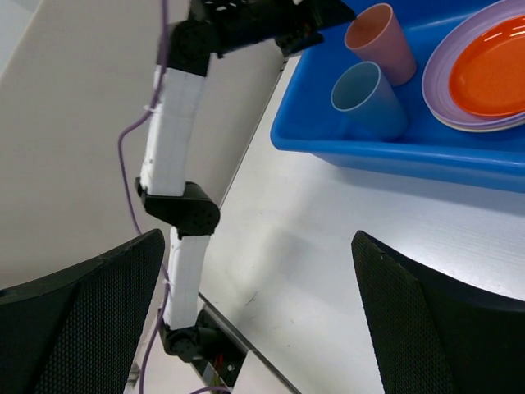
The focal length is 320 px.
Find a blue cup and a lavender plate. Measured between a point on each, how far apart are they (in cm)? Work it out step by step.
Blue cup: pixel (380, 108), depth ≈ 48.0 cm
Lavender plate: pixel (435, 85), depth ≈ 49.7 cm
Difference across the image ≈ 10.1 cm
Depth difference = 49.7 - 48.0 = 1.7 cm
Distance = √(difference across the image² + depth difference²) = √(10.1² + 1.7²) = 10.2 cm
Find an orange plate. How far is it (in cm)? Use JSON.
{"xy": [487, 74], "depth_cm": 45.1}
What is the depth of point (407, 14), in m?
0.61
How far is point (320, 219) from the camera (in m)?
0.62
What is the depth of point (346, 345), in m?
0.48
